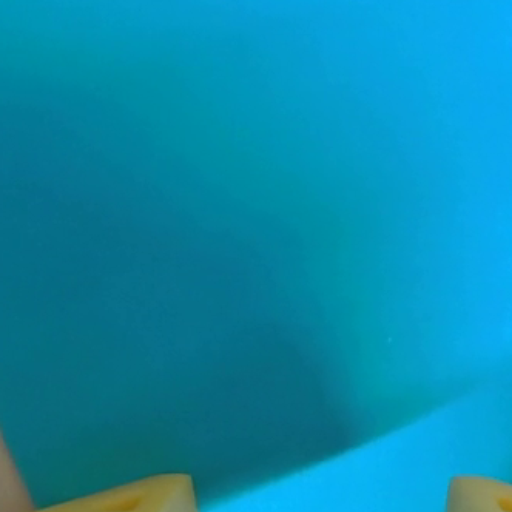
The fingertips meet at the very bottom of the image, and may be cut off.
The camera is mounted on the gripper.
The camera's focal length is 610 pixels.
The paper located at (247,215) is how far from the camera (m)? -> It's roughly 0.090 meters from the lens.
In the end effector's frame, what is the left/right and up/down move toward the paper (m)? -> 0.011 meters left and 0.041 meters up to line up with the paper.
